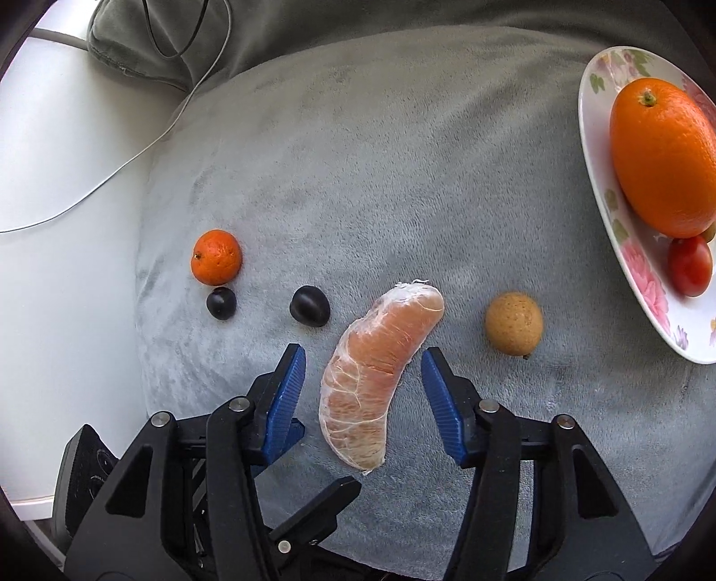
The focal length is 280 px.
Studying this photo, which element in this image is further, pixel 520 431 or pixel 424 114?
pixel 424 114

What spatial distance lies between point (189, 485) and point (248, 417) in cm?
3.2

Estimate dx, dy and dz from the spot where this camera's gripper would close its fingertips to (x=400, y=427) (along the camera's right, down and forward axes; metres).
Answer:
(0.021, 0.042, 0.005)

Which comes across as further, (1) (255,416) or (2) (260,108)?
(2) (260,108)

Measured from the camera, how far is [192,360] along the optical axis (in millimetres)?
211

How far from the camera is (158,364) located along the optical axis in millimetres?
244

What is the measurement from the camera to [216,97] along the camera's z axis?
0.21m

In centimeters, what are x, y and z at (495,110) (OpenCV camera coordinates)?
(7.4, -9.4, 11.5)

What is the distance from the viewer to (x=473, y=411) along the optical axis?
74 mm

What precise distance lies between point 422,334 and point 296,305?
6.6 centimetres

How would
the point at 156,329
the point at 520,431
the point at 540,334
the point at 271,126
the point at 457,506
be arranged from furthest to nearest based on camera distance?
the point at 156,329, the point at 271,126, the point at 457,506, the point at 540,334, the point at 520,431

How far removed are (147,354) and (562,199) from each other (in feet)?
1.36

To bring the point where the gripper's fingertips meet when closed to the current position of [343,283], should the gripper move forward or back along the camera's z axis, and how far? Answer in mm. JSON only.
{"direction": "forward", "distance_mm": 23}

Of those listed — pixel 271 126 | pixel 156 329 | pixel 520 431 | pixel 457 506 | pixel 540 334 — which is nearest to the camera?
pixel 520 431

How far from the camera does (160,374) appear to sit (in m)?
0.24

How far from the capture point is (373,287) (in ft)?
0.48

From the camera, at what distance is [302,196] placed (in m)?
0.17

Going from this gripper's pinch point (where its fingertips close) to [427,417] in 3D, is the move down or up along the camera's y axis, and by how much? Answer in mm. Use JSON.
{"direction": "down", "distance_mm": 35}

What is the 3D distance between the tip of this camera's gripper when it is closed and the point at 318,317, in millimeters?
33

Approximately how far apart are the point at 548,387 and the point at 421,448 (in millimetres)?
75

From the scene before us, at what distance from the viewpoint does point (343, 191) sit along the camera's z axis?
0.15m

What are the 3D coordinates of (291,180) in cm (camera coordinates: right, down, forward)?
(-4.5, -6.7, 16.9)

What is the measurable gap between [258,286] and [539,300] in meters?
0.17

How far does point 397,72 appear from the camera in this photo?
13.8 centimetres

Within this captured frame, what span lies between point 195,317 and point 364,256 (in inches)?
6.47

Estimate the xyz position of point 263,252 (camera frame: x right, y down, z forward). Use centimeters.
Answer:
(-6.6, -2.0, 17.9)
